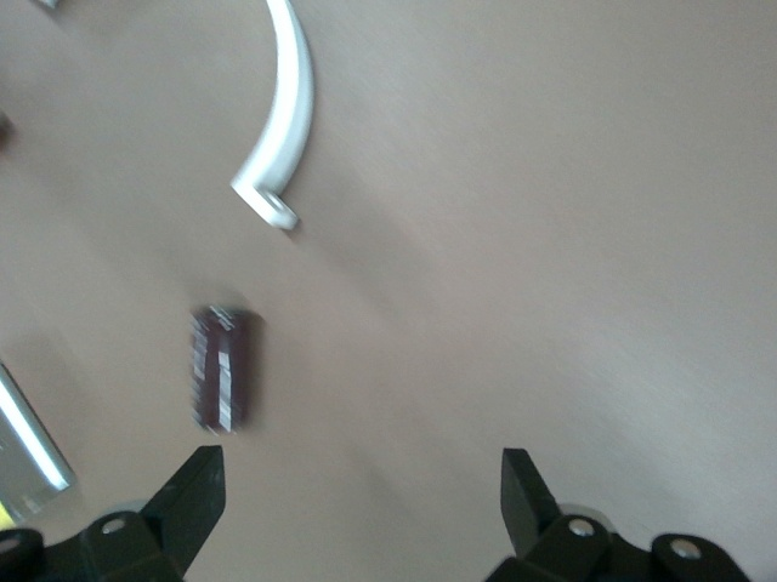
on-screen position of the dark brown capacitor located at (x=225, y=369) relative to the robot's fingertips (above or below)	above
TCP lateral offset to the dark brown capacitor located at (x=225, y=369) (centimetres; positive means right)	-7.6
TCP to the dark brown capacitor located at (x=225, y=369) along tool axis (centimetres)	8.1
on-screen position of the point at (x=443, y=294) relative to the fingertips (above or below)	above
